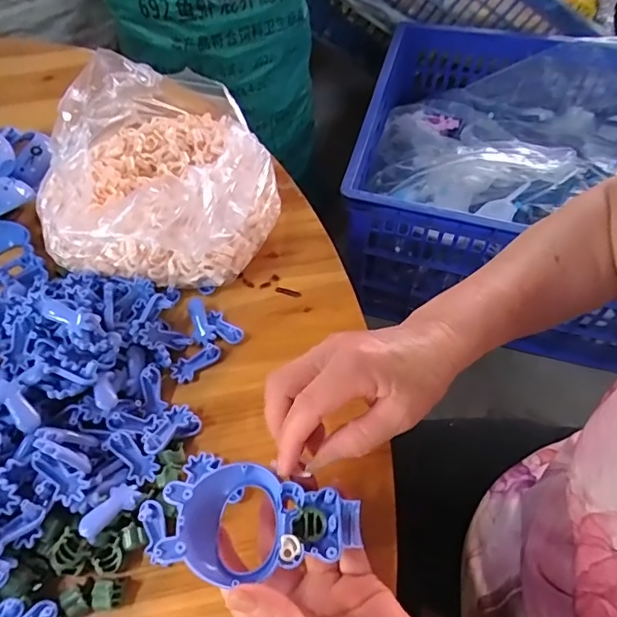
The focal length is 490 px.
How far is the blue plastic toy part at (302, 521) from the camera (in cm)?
26.3
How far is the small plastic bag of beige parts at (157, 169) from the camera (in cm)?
42.4
